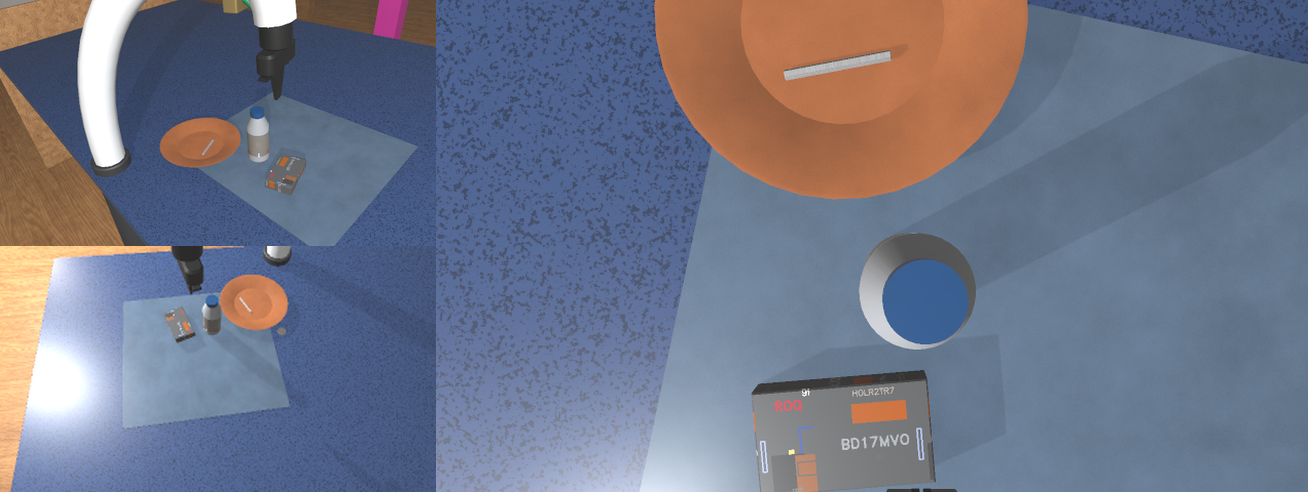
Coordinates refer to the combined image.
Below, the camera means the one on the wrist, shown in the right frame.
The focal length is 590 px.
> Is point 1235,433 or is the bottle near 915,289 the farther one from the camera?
Point 1235,433.
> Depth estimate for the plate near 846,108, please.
322 mm.
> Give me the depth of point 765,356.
329 mm.
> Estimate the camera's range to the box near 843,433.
308 mm.
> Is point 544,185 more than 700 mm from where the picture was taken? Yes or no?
No.
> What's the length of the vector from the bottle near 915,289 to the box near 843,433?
136 mm.
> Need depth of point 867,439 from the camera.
308 mm.
